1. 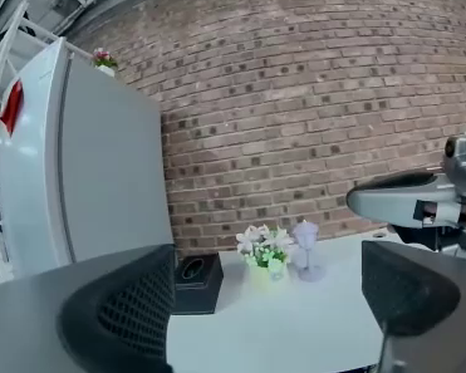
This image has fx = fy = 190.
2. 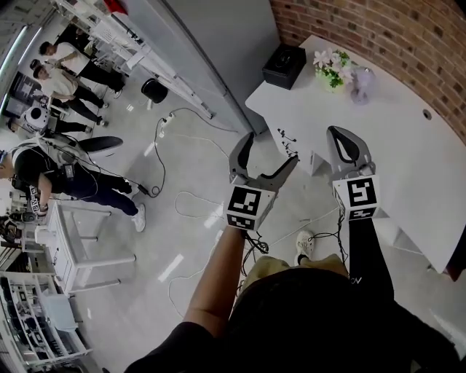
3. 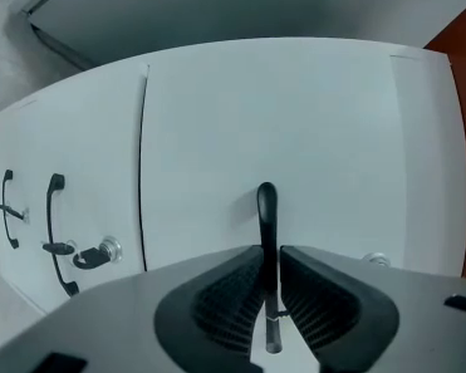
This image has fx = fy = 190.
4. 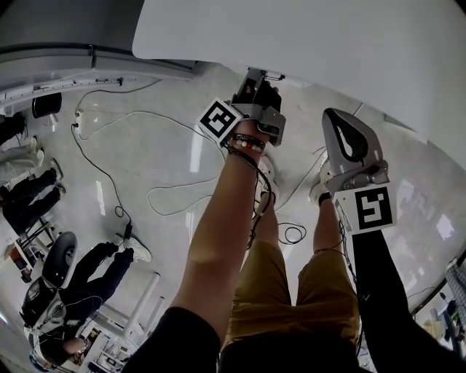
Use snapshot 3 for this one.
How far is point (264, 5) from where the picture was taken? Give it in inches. 10.1 inches
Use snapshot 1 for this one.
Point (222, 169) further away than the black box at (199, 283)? yes
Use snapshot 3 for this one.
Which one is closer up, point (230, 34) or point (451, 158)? point (451, 158)
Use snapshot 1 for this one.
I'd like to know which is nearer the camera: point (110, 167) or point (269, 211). point (110, 167)
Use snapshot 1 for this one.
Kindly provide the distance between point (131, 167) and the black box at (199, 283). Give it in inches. 19.0 inches
